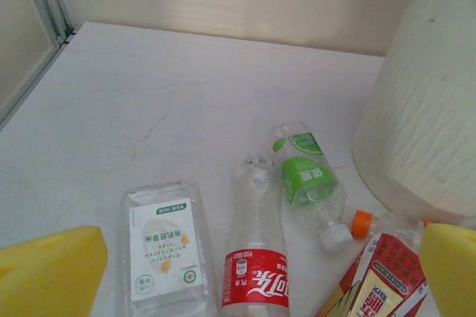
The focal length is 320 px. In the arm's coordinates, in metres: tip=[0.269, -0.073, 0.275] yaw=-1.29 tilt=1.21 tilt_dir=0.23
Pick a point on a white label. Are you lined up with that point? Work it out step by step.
White label: pixel (165, 262)
Spot straight below the gripper: below the picture
Error right in the picture ≈ -0.059 m
Error up in the picture ≈ 0.066 m
Picture right, in the arm's axes = (cos(yaw), sin(yaw)) = (cos(-1.29), sin(-1.29)) = (0.277, -0.961)
Picture up, in the arm's axes = (-sin(yaw), cos(yaw)) = (0.961, 0.277)
Move = error right × picture right + error up × picture up = -0.059 × (0.277, -0.961) + 0.066 × (0.961, 0.277) = (0.047, 0.075) m
New position = tip + move = (0.269, -0.073) + (0.047, 0.075) = (0.316, 0.002) m
Length of the move = √(0.047² + 0.075²) = 0.089 m
Lined up (within 0.02 m)? 0.089 ≥ 0.02, so no
